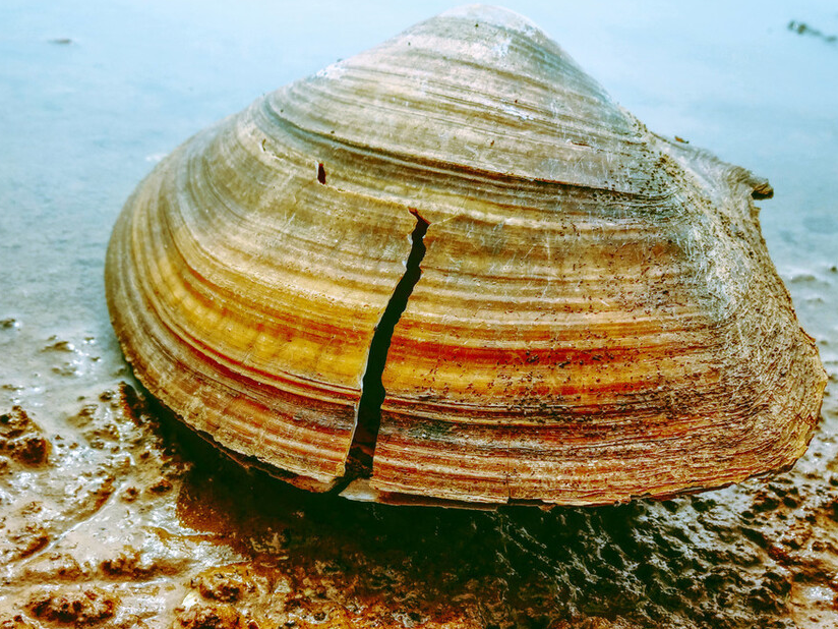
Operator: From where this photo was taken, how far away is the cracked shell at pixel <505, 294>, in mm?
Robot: Roughly 158 mm.
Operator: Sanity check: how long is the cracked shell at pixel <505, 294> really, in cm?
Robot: 13.3 cm end to end.
